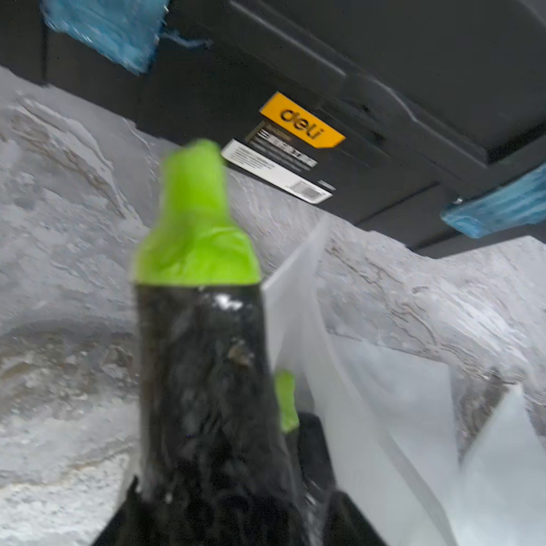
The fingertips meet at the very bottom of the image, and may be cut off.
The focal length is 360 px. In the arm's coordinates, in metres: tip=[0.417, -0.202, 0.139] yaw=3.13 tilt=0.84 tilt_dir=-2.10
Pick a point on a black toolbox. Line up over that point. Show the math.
Black toolbox: pixel (431, 67)
Spot straight below the gripper: (133, 456)
Error right in the image: about 0.095 m
Error up in the image: about 0.165 m
Image right, in the arm's axes = (cos(yaw), sin(yaw)) = (cos(3.13), sin(3.13)) = (-1.000, 0.012)
Image up, in the arm's axes = (-sin(yaw), cos(yaw)) = (-0.012, -1.000)
Move = error right * image right + error up * image up = 0.095 * (-1.000, 0.012) + 0.165 * (-0.012, -1.000) = (-0.097, -0.164) m
Goal = tip + move = (0.417, -0.202) + (-0.097, -0.164) = (0.320, -0.366) m
Length of the move = sqrt((-0.097)^2 + (-0.164)^2) = 0.191 m
Lined up before moving (within 0.02 m)? 0.191 >= 0.02, so no
